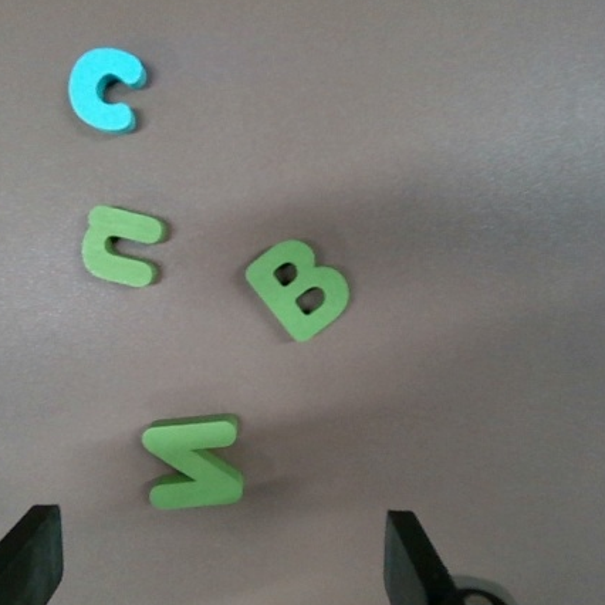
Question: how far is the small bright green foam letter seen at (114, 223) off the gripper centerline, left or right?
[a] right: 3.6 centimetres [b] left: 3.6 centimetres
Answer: b

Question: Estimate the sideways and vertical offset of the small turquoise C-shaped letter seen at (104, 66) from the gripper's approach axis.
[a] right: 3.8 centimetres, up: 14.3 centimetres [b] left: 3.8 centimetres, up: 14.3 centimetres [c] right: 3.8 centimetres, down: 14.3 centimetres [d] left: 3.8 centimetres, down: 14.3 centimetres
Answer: b

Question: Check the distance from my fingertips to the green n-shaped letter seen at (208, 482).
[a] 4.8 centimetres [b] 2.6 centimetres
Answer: b

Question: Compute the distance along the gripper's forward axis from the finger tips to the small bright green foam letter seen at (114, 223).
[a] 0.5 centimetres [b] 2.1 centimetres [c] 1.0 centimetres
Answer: b

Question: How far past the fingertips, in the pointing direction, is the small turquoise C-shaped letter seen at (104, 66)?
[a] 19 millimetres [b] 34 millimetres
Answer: a

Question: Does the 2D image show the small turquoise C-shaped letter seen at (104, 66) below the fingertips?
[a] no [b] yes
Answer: a

